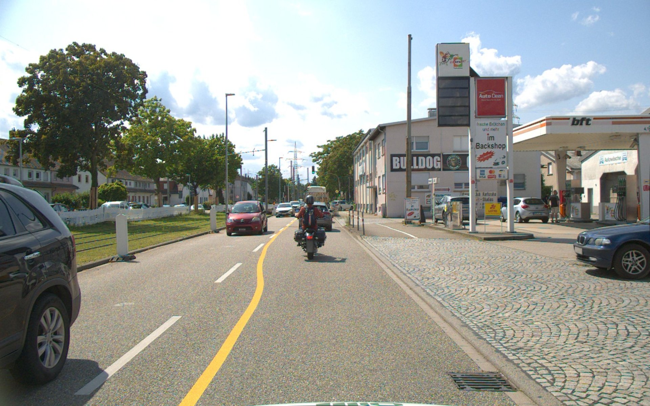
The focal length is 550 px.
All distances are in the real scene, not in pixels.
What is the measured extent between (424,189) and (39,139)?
2920 cm

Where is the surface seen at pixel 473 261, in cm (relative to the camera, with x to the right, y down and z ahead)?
(345, 141, 1314)

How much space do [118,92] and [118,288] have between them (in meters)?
32.3

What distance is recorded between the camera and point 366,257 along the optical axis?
15.0 metres

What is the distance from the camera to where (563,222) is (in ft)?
97.4

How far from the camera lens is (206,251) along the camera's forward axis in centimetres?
1672

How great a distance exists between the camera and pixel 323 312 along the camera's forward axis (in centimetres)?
765

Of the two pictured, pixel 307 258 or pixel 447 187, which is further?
pixel 447 187

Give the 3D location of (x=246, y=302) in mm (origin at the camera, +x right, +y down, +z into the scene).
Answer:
(-1273, 1485, 8267)

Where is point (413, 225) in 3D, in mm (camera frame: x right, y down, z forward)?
(4589, 1370, 29989)

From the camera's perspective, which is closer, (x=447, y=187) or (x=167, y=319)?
(x=167, y=319)

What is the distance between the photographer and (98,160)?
42029 millimetres

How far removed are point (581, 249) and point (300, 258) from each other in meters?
6.67

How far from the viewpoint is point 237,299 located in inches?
337

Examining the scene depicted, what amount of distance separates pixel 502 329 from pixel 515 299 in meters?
1.88

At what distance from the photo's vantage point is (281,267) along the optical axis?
499 inches

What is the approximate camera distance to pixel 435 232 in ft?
77.3

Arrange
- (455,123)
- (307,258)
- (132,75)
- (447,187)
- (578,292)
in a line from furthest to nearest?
(447,187) > (132,75) > (455,123) > (307,258) > (578,292)

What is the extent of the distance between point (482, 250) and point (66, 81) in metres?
29.7

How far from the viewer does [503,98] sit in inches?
868

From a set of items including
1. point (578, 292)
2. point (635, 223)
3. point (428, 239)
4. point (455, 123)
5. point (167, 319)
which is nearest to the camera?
point (167, 319)

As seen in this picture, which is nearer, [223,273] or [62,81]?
[223,273]

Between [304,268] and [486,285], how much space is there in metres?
4.29
